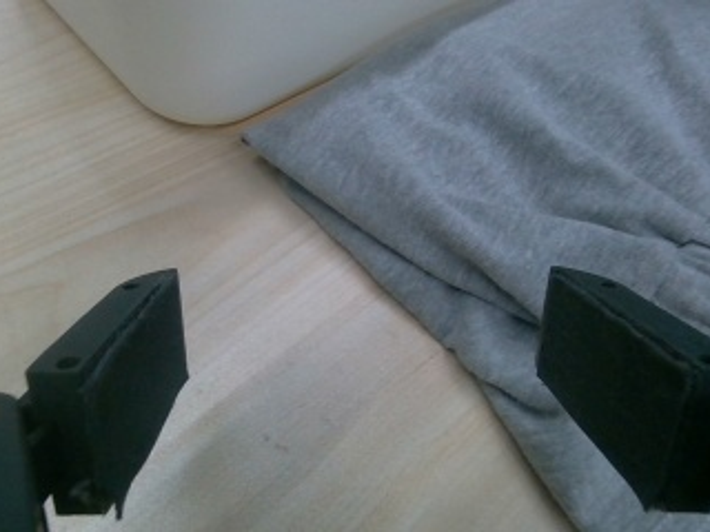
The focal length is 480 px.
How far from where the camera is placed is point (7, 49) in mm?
186

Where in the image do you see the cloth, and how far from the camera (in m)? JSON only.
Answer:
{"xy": [558, 145], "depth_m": 0.157}

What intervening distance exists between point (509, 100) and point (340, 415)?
0.118m

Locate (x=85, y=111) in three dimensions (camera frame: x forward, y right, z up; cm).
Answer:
(17.7, -10.4, 6.0)

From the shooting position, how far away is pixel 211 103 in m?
0.168

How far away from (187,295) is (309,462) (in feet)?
0.203

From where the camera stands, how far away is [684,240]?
14.2 cm

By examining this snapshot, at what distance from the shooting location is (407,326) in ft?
0.511

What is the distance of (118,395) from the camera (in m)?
0.066

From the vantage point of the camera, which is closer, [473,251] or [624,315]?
[624,315]

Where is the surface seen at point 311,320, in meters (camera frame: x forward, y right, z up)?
(0.151, -0.014, -0.017)

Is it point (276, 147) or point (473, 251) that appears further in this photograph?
point (276, 147)

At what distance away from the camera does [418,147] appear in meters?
0.166

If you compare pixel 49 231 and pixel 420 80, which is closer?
pixel 49 231

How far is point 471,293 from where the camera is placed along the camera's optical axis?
0.495 feet

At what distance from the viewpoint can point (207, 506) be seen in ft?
0.390

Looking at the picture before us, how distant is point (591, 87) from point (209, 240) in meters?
0.140
